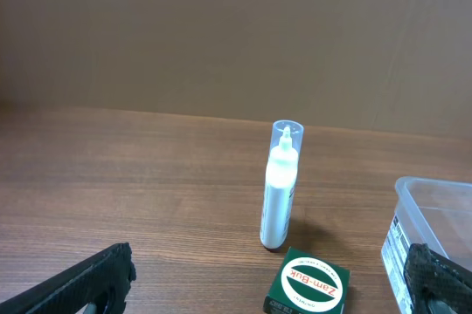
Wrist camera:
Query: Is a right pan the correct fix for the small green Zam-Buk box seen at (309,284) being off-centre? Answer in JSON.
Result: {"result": "yes"}
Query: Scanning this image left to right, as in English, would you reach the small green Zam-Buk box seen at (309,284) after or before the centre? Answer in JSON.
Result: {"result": "after"}
